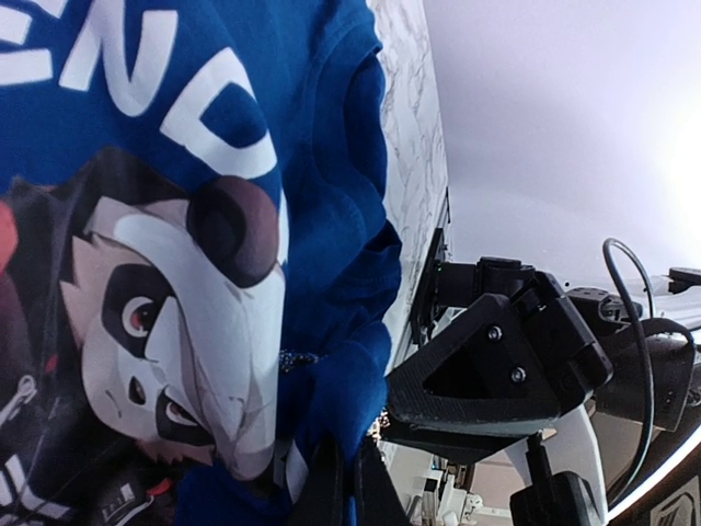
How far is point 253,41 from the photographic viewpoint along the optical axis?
11.5 centimetres

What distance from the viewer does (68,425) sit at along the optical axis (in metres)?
0.064

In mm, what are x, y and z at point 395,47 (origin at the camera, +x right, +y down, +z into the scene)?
(43, -187, 297)

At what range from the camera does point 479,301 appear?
164 mm

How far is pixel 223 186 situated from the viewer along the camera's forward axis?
8.5cm

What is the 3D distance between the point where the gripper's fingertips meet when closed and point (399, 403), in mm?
33

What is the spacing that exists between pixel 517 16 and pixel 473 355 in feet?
1.693

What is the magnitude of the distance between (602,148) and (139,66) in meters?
0.663

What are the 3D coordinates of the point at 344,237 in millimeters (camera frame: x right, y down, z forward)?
(-1, -8, 145)

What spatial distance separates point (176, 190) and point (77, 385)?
0.177 feet

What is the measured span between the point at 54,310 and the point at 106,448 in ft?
0.128

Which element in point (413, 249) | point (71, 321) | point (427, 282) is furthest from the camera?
point (427, 282)

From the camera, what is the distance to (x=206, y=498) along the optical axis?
92 millimetres

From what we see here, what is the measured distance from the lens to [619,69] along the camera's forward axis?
0.418m

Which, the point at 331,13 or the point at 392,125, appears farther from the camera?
the point at 392,125

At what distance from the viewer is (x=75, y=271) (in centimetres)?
6.9

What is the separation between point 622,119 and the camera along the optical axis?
1.529ft

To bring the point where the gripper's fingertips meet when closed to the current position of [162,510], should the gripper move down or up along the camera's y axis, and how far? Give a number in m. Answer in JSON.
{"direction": "down", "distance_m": 0.025}

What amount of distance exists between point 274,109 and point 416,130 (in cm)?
26.6

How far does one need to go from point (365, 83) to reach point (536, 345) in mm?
147

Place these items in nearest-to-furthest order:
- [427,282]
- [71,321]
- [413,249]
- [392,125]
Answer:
1. [71,321]
2. [392,125]
3. [413,249]
4. [427,282]

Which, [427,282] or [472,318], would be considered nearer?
[472,318]

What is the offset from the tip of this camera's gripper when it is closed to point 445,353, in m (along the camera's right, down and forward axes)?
(0.039, -0.014, 0.052)

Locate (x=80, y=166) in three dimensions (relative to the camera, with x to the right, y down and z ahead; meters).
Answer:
(-0.061, -0.021, 0.068)

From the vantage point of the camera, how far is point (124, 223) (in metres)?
0.079

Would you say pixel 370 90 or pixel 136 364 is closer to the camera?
pixel 136 364

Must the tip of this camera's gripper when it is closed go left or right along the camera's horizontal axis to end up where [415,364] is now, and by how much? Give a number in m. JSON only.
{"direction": "right", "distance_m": 0.026}
